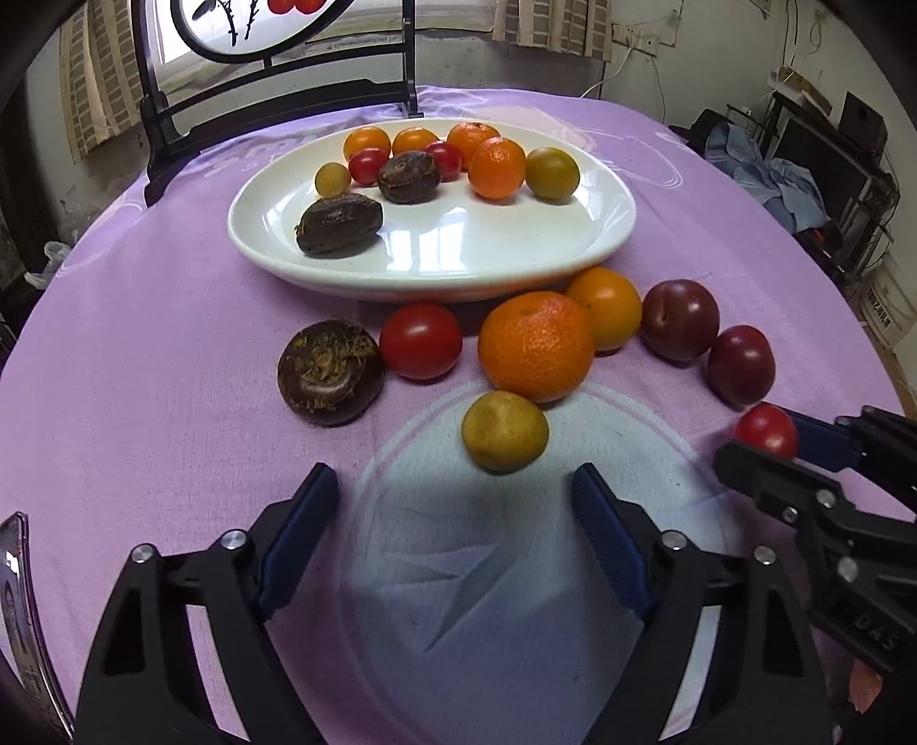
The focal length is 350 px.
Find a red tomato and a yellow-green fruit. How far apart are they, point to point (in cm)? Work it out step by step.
Red tomato: pixel (422, 337), depth ≈ 12.6 cm
Yellow-green fruit: pixel (504, 430), depth ≈ 10.9 cm
Offset across the image ≈ 4.1 cm
Depth offset = 12.6 − 10.9 = 1.7 cm
Straight-line distance = √(offset across the image² + depth offset²) = √(4.1² + 1.7²) = 4.4 cm
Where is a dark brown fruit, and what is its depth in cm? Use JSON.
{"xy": [329, 368], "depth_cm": 11.9}
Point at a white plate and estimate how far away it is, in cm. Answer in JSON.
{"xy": [457, 247], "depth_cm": 18.2}
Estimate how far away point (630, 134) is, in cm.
34.5
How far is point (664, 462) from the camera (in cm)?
12.3
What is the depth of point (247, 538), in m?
0.068
